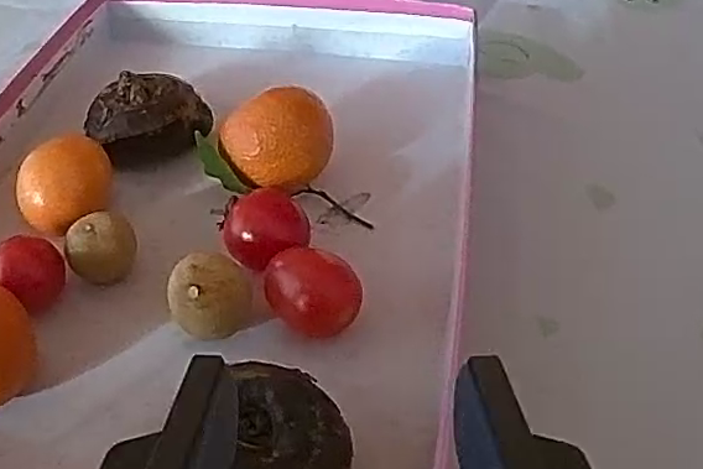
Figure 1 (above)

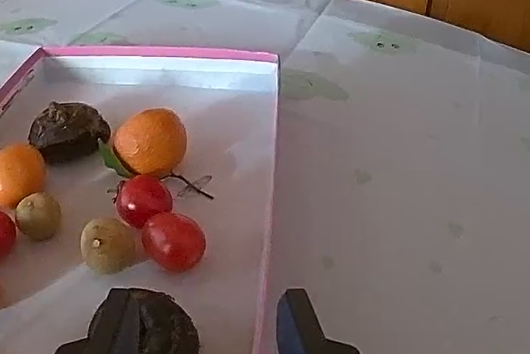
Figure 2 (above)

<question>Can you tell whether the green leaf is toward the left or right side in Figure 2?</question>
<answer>left</answer>
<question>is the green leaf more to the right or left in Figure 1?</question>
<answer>left</answer>
